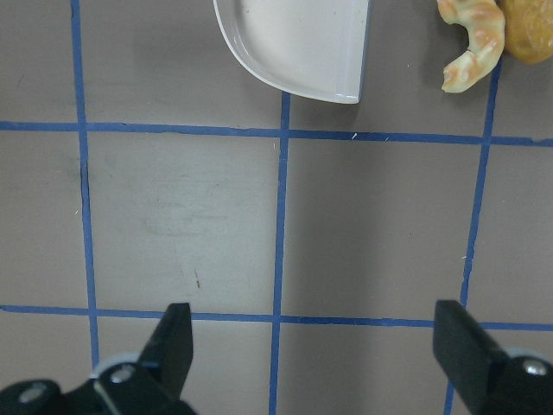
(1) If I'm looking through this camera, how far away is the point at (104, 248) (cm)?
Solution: About 50.2 centimetres
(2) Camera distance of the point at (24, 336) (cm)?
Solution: About 52.7 centimetres
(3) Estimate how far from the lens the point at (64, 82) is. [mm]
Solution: About 460 millimetres
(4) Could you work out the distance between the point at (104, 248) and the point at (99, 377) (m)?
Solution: About 0.444 metres
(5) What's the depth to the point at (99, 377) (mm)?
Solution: About 96 millimetres
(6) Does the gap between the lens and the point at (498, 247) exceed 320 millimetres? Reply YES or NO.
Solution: YES
